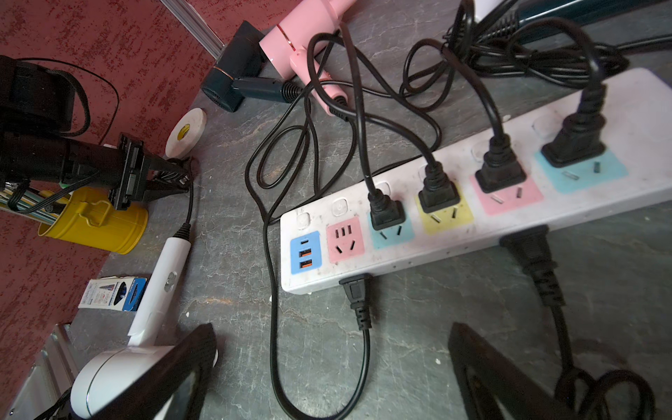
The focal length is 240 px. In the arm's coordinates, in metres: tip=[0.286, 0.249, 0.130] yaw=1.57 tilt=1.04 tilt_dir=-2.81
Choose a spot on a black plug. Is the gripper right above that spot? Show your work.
Black plug: at (439, 196)
Going straight down, the gripper lands at: (405, 341)
Gap right in the image ≈ 0.047 m
Gap up in the image ≈ 0.086 m
Image right, in the arm's axes = (cos(yaw), sin(yaw)) = (cos(1.57), sin(1.57)) = (0.001, 1.000)
Image up, in the arm's axes = (-sin(yaw), cos(yaw)) = (-1.000, 0.001)
Move = gap right * image right + gap up * image up = 0.047 * (0.001, 1.000) + 0.086 * (-1.000, 0.001) = (-0.086, 0.047) m
Goal = tip + move = (0.286, 0.249) + (-0.086, 0.047) = (0.200, 0.296) m
Distance to move = sqrt((-0.086)^2 + 0.047^2) = 0.098 m
Lined up (within 0.02 m)? 0.098 >= 0.02, so no
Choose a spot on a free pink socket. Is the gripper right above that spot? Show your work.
Free pink socket: at (344, 233)
Going straight down, the gripper lands at: (405, 341)
Gap right in the image ≈ -0.037 m
Gap up in the image ≈ 0.080 m
Image right, in the arm's axes = (cos(yaw), sin(yaw)) = (cos(1.57), sin(1.57)) = (0.001, 1.000)
Image up, in the arm's axes = (-sin(yaw), cos(yaw)) = (-1.000, 0.001)
Move = gap right * image right + gap up * image up = -0.037 * (0.001, 1.000) + 0.080 * (-1.000, 0.001) = (-0.080, -0.037) m
Goal = tip + move = (0.286, 0.249) + (-0.080, -0.037) = (0.206, 0.212) m
Distance to move = sqrt((-0.080)^2 + (-0.037)^2) = 0.088 m
Lined up (within 0.02 m)? 0.088 >= 0.02, so no
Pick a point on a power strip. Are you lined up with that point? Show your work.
Power strip: at (586, 191)
Going straight down, the gripper lands at: (405, 341)
Gap right in the image ≈ 0.127 m
Gap up in the image ≈ 0.076 m
Image right, in the arm's axes = (cos(yaw), sin(yaw)) = (cos(1.57), sin(1.57)) = (0.001, 1.000)
Image up, in the arm's axes = (-sin(yaw), cos(yaw)) = (-1.000, 0.001)
Move = gap right * image right + gap up * image up = 0.127 * (0.001, 1.000) + 0.076 * (-1.000, 0.001) = (-0.076, 0.127) m
Goal = tip + move = (0.286, 0.249) + (-0.076, 0.127) = (0.210, 0.376) m
Distance to move = sqrt((-0.076)^2 + 0.127^2) = 0.148 m
Lined up (within 0.02 m)? 0.148 >= 0.02, so no
